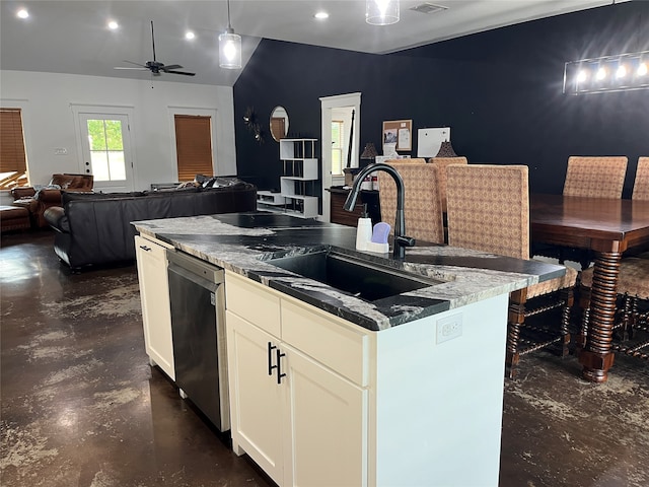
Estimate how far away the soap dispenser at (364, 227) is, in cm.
180.1
